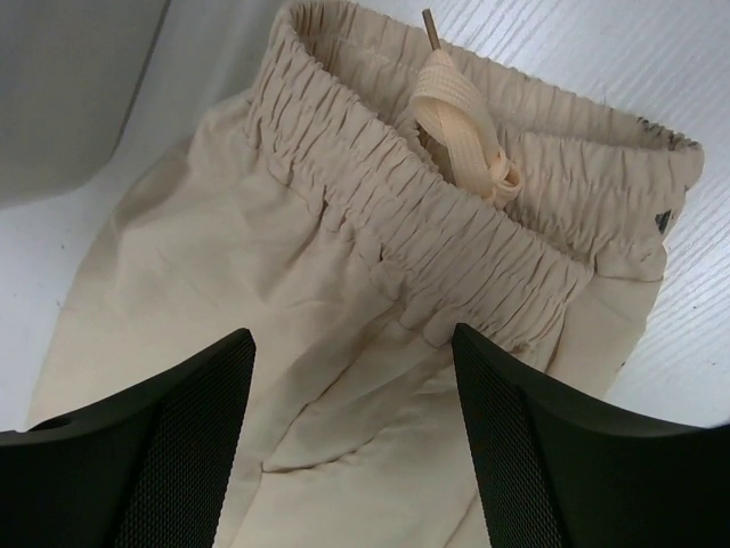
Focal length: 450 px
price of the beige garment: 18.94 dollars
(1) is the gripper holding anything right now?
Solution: it doesn't look like it, the fingers are open with nothing clamped between them.
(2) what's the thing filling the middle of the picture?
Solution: beige shorts or pants
(3) does the loose drawstring at (462,127) exceed 60 mm in distance from the camera
Format: JSON
Solution: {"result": true}
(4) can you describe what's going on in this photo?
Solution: a beige garment with a gathered elastic waistband and a pale peach drawstring lies on a light, finely lined surface. two dark textured gripper fingers reach in from the bottom, and a rounded grey shape sits in the top left corner.
(5) How far from the camera would you say pixel (216,137) is, in millimetres? Format: JSON
Solution: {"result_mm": 190}
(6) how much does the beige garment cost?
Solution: 18.94 dollars
